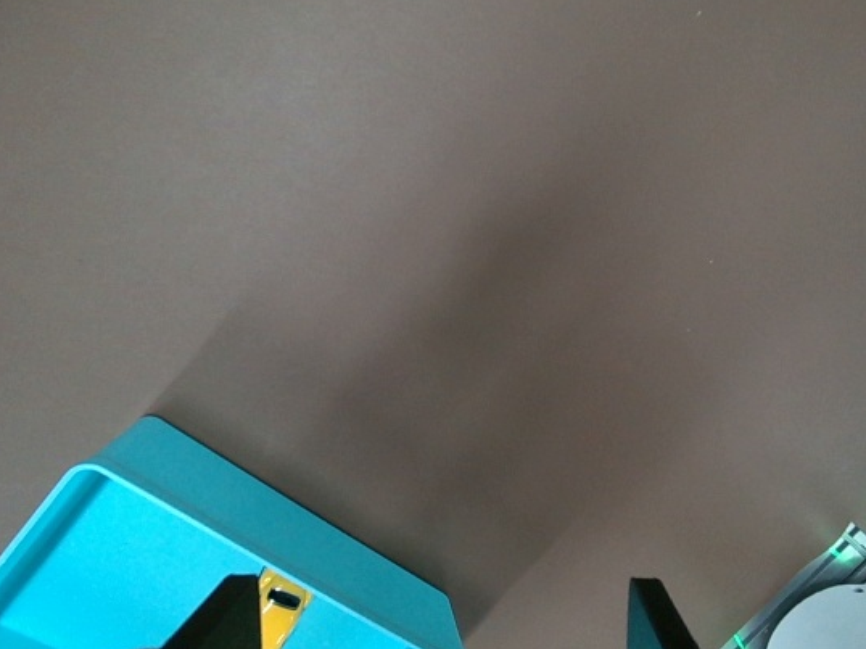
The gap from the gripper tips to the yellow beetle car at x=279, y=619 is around 385 mm.
